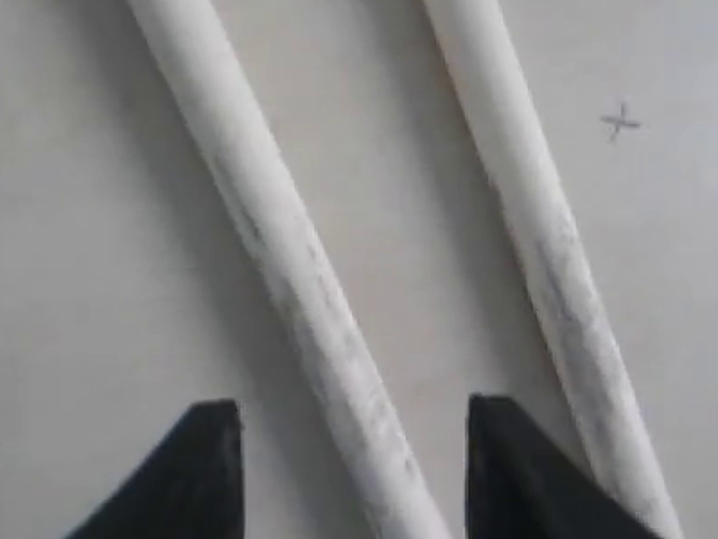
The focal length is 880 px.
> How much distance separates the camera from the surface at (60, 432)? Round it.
approximately 17 cm
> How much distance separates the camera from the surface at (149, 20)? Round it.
approximately 17 cm
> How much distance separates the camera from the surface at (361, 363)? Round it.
approximately 19 cm
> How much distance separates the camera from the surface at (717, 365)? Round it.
approximately 21 cm
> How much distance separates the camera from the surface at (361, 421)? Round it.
approximately 19 cm
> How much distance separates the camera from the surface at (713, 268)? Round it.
approximately 21 cm
